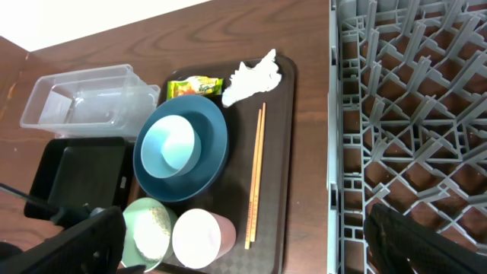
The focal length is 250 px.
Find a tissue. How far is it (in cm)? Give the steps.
Location: (257, 79)
Edges: (225, 89), (278, 67)
Apparent span = sqrt((278 - 225)^2 + (89 - 67)^2) = 57 px
True span ≈ 10.5 cm
Depth = focal length * true span / apparent span = 250 * 10.5 / 57 = 46.1 cm
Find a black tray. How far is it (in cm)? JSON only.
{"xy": [85, 171], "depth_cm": 58.3}
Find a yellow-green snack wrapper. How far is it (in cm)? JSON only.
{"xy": [203, 86], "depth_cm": 51.5}
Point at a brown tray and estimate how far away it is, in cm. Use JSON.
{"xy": [224, 199], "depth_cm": 43.4}
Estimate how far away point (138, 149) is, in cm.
48.4
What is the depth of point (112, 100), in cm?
62.8
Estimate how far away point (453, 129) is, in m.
0.326
